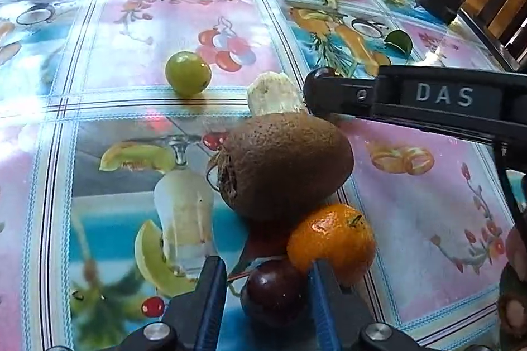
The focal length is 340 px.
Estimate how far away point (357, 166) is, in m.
0.191
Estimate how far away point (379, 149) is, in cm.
20.3
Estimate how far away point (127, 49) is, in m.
0.195
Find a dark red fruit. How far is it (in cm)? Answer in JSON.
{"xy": [272, 294], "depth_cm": 12.1}
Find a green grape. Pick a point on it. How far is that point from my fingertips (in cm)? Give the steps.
Where the fingertips would meet: pixel (267, 267), depth ≈ 13.1 cm
Green grape: pixel (188, 76), depth ≈ 17.2 cm
Ahead = object depth - fingertip depth = 17.2 - 13.1 = 4.1 cm
Right of the fingertips ≈ -4.1 cm
Down from the fingertips ≈ -8.8 cm
Straight-line distance = √(ahead² + right² + down²) = √(4.1² + (-4.1)² + (-8.8)²) = 10.5 cm
